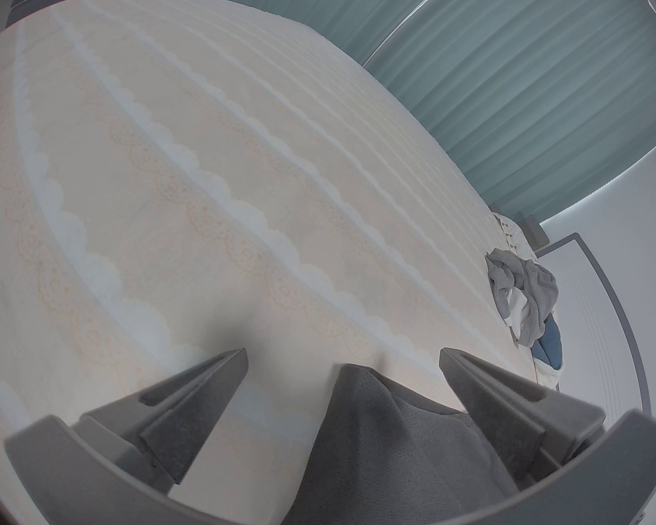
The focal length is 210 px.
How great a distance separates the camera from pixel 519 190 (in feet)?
3.61

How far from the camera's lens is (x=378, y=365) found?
12.9 centimetres

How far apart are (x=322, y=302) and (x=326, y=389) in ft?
0.16

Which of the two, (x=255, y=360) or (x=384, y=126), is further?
(x=384, y=126)

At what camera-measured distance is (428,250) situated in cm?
23.8

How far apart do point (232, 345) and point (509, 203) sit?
6.111 ft

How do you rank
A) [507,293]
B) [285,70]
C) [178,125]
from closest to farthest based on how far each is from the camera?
[178,125] → [285,70] → [507,293]

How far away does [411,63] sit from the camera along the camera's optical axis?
0.87m

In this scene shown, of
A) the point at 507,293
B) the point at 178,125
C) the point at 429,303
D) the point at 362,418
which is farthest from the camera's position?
the point at 507,293

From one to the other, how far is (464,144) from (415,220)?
4.351 ft

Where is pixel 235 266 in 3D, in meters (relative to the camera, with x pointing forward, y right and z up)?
(0.105, -0.048, -0.002)

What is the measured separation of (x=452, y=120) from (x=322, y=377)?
1508mm

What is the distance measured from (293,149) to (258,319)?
0.15 meters

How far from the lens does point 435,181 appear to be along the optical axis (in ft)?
1.39

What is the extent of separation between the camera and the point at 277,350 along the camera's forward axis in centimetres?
10.0

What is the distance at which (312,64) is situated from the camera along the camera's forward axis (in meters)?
0.33

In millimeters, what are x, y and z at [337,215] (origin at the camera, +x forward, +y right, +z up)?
(167, 7, 38)

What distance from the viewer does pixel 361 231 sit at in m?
0.18

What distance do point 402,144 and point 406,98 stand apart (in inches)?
40.69

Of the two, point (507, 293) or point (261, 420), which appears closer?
point (261, 420)

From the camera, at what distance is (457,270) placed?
271 mm

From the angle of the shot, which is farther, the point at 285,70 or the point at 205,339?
the point at 285,70

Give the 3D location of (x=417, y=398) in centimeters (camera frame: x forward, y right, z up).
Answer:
(12.4, 6.1, -9.5)
